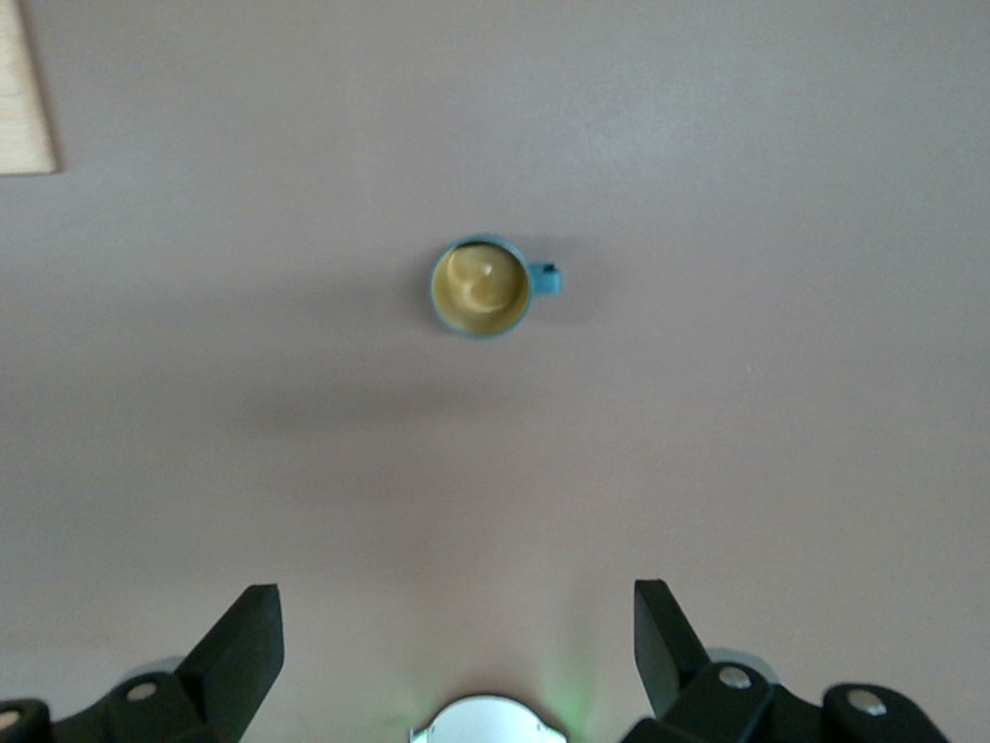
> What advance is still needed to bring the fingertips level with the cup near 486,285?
41.5 cm
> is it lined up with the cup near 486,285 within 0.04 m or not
Nope
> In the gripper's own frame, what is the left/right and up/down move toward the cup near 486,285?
Right 0.3 cm / up 9.6 cm
